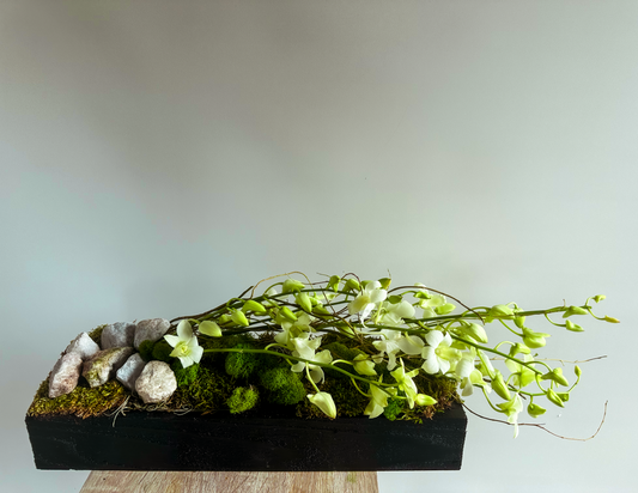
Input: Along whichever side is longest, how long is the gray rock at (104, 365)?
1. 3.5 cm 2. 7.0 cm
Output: 2.
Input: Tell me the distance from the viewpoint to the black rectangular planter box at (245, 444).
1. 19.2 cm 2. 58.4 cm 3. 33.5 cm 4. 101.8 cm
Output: 2.
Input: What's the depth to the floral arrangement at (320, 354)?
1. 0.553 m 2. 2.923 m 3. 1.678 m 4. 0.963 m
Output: 1.
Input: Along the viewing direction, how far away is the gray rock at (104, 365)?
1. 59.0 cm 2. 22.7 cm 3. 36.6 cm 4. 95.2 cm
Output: 1.
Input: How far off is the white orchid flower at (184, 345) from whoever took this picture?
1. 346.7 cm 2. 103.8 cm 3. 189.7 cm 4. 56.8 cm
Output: 4.
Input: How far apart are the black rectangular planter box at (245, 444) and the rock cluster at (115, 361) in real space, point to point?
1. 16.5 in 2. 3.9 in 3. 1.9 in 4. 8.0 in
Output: 4.
